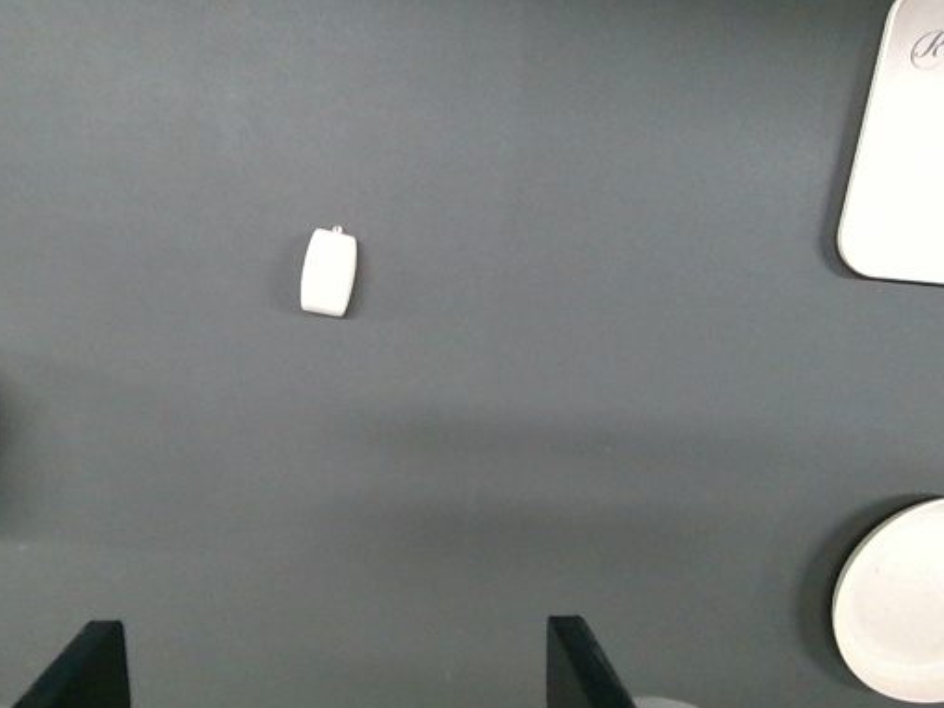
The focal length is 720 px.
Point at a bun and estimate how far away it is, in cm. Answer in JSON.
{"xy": [329, 277], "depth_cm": 53.5}
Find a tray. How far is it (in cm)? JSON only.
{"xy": [918, 144], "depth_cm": 55.1}
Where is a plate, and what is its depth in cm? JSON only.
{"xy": [918, 599], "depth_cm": 64.2}
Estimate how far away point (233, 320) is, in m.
0.57
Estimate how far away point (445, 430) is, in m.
0.60
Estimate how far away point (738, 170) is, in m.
0.56
